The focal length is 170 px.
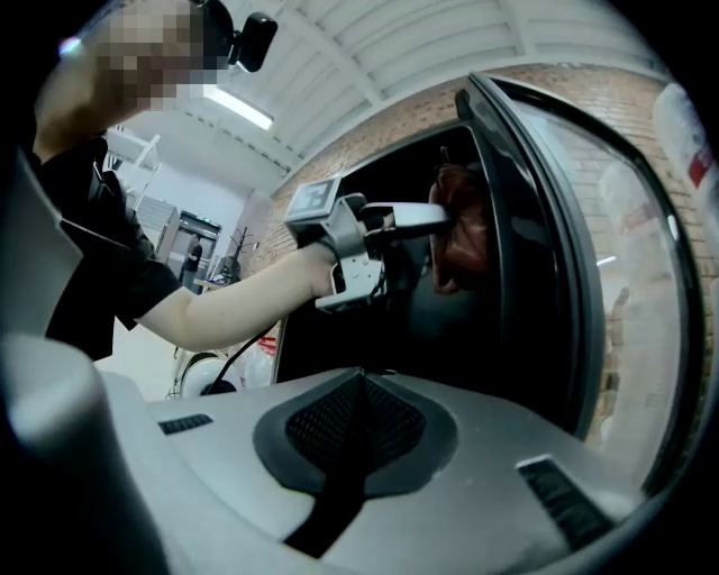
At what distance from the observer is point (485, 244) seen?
14.9cm

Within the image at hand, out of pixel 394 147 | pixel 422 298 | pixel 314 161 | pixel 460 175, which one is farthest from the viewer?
pixel 314 161

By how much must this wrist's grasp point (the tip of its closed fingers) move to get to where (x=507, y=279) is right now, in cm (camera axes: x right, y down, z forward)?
(13.3, -5.8, 1.2)

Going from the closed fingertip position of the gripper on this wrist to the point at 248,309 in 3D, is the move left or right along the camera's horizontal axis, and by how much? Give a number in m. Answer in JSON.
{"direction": "left", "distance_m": 0.121}

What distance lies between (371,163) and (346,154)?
1220 mm

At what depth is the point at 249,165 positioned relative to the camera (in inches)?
84.20

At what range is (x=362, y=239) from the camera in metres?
0.158

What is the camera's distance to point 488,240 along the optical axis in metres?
0.148

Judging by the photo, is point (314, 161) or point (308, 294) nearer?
point (308, 294)

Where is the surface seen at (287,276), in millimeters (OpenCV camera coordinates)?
(-81, -9, 179)

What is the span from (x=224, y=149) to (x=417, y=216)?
3377mm

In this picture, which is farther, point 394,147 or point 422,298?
point 422,298

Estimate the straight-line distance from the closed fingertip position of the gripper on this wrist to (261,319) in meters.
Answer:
0.133

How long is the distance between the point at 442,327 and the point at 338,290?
36.4 centimetres

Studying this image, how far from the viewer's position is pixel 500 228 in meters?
0.127

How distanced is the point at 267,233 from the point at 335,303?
7.376ft

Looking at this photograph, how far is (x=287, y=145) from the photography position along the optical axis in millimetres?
1962

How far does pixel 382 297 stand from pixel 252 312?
14.9 cm

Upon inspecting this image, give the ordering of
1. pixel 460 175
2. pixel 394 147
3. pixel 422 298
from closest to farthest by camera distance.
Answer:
pixel 460 175, pixel 394 147, pixel 422 298

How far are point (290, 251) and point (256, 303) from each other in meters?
1.251

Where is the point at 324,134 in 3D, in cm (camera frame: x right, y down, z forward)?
(-46.2, -194.6, 173.6)

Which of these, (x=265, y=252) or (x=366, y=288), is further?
(x=265, y=252)

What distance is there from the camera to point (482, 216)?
0.149 metres

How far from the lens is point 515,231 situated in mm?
118

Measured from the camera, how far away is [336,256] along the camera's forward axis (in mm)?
170

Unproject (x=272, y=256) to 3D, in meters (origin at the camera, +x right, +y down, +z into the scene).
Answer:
(-0.880, -0.285, 1.583)
